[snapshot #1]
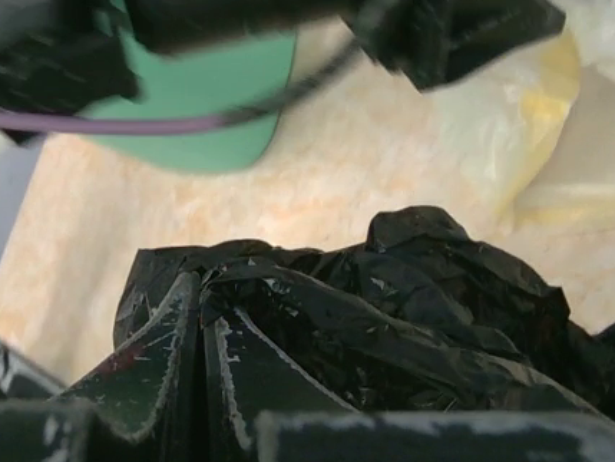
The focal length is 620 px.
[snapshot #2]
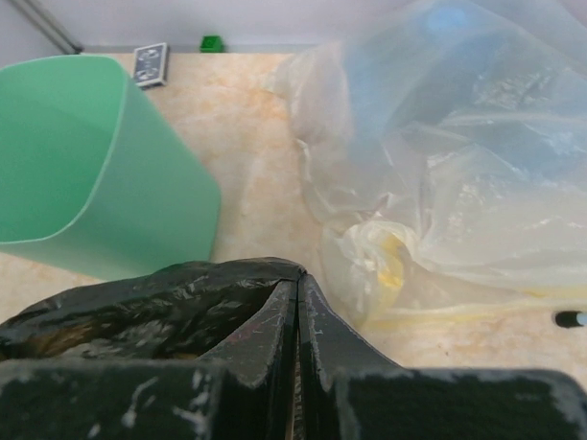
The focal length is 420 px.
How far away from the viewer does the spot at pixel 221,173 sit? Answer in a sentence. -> Relative to the camera, the spot at pixel 221,173 sits at a depth of 66.2 cm.
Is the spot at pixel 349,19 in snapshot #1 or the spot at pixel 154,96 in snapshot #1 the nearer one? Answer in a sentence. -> Looking at the spot at pixel 349,19 in snapshot #1 and the spot at pixel 154,96 in snapshot #1, the camera sits closer to the spot at pixel 349,19 in snapshot #1.
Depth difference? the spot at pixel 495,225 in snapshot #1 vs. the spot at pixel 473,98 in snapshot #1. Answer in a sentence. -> The spot at pixel 495,225 in snapshot #1 sits deeper in the scene than the spot at pixel 473,98 in snapshot #1, by 6.4 cm.
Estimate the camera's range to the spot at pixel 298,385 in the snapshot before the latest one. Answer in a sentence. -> Relative to the camera, the spot at pixel 298,385 in the snapshot before the latest one sits at a depth of 8.4 cm.
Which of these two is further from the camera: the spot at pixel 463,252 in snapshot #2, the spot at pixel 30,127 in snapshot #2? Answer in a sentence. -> From the camera's viewpoint, the farther of the spot at pixel 463,252 in snapshot #2 and the spot at pixel 30,127 in snapshot #2 is the spot at pixel 30,127 in snapshot #2.
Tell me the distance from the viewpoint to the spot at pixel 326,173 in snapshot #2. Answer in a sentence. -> The spot at pixel 326,173 in snapshot #2 sits 51.0 cm from the camera.
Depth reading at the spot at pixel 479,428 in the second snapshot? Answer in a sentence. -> The spot at pixel 479,428 in the second snapshot appears at a camera distance of 3.0 cm.
